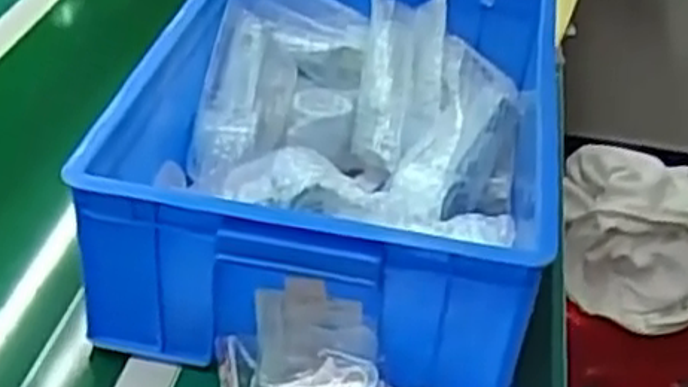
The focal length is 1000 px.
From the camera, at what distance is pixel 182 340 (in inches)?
30.52

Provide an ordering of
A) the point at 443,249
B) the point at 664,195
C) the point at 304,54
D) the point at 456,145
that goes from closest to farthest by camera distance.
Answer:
the point at 443,249
the point at 456,145
the point at 304,54
the point at 664,195

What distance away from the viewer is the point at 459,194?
893mm

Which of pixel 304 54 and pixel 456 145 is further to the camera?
pixel 304 54

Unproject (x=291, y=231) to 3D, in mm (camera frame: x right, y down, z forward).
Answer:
(-35, 25, 675)

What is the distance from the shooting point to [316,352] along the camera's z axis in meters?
0.74

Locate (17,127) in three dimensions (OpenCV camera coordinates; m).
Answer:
(-0.480, -0.098, 1.481)

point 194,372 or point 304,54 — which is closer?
point 194,372

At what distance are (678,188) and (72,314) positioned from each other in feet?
2.26

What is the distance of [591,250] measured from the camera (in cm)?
113.9

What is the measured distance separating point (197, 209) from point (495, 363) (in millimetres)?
247

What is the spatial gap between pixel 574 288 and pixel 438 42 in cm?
34.6

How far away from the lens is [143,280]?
29.30 inches

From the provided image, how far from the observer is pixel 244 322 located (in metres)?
0.76

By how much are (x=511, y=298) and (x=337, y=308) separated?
0.12 metres

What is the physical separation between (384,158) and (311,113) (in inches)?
3.65

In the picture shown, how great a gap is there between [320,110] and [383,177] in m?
0.10

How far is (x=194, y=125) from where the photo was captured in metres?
0.95

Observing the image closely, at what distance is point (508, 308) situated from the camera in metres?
0.70

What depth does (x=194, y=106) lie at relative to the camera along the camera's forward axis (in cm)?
94.9

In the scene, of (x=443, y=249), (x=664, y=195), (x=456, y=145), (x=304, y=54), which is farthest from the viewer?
(x=664, y=195)

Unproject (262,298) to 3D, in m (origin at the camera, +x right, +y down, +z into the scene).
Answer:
(-0.059, 0.077, 0.739)

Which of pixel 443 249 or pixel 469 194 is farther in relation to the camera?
pixel 469 194
